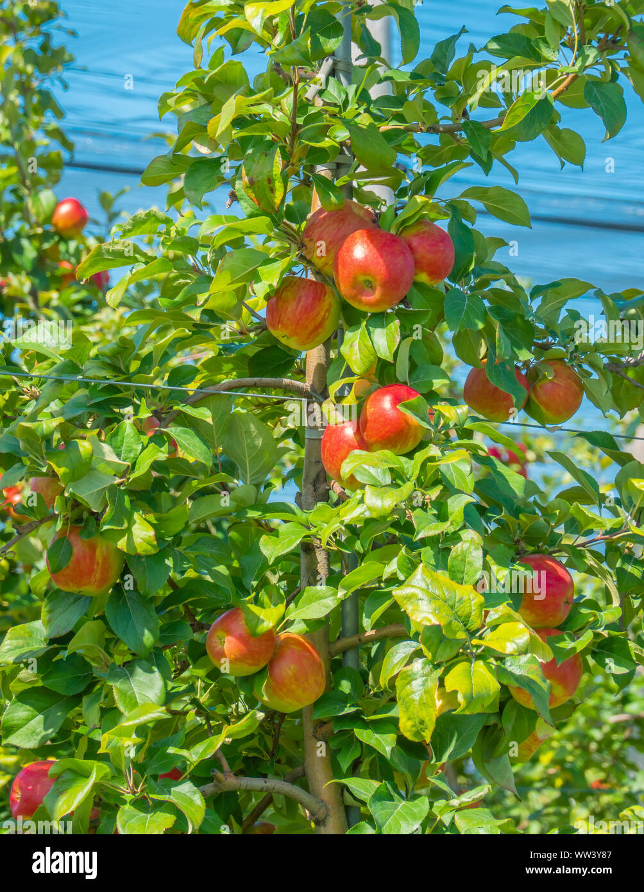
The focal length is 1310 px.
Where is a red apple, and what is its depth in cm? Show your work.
Position in the image: (374, 269)
Edges: (370, 312), (376, 229)
Span in the image = sqrt((376 - 370)**2 + (312 - 229)**2) = 83 px
Real span ~ 7.9 cm
Depth = focal length * real span / span in the image = 1310 * 7.9 / 83 = 124.7 cm
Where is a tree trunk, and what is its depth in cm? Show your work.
Position in the image: (315, 576)
Edges: (312, 351), (322, 833)
Span in the image = sqrt((322 - 312)**2 + (833 - 351)**2) = 482 px
Real span ~ 50.5 cm
Depth = focal length * real span / span in the image = 1310 * 50.5 / 482 = 137.3 cm
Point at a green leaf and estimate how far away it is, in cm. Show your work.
Position in the image: (440, 603)
Edges: (401, 585), (481, 621)
Span in the image = sqrt((481 - 401)**2 + (621 - 585)**2) = 88 px
Real span ~ 7.2 cm
Depth = focal length * real span / span in the image = 1310 * 7.2 / 88 = 107.2 cm
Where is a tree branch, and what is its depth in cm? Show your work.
Position in the image: (248, 382)
Edges: (166, 416), (305, 384)
Span in the image = sqrt((305 - 166)**2 + (416 - 384)**2) = 143 px
Real span ~ 15.0 cm
Depth = focal length * real span / span in the image = 1310 * 15.0 / 143 = 137.4 cm
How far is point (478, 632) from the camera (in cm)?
110.5
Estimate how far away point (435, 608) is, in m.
1.079
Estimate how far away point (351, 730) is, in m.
1.314
